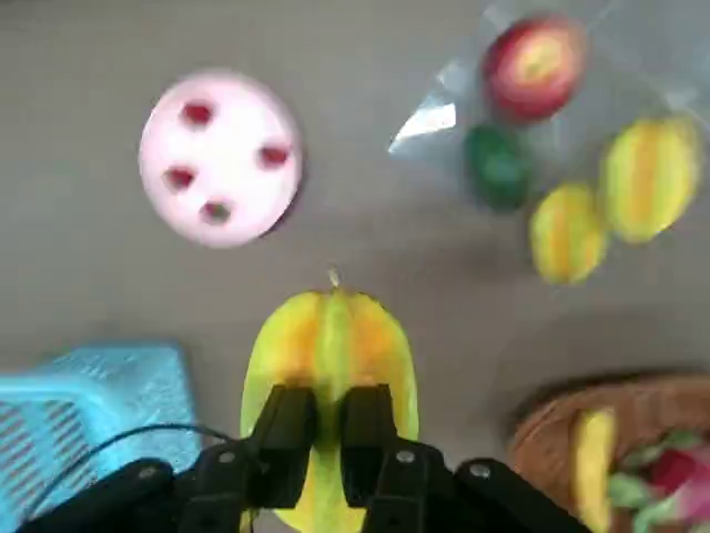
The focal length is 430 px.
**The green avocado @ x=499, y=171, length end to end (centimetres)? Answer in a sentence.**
At full length, the green avocado @ x=499, y=171 measures close to 9.3 cm.

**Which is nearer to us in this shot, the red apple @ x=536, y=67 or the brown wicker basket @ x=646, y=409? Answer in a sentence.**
Between the brown wicker basket @ x=646, y=409 and the red apple @ x=536, y=67, the nearer to the camera turns out to be the red apple.

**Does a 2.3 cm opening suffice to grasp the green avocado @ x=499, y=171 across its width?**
no

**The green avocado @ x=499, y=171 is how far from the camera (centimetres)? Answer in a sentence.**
The scene depth at the green avocado @ x=499, y=171 is 43.6 cm.

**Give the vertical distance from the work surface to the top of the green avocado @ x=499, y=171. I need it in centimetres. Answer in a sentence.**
The top of the green avocado @ x=499, y=171 is 8.4 cm above the work surface.

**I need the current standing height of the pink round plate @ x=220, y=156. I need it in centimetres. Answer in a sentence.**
The pink round plate @ x=220, y=156 rises 2.0 cm from the work surface.

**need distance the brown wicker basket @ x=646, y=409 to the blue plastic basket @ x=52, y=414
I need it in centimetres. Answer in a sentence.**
The estimated distance from the blue plastic basket @ x=52, y=414 to the brown wicker basket @ x=646, y=409 is 81.4 cm.

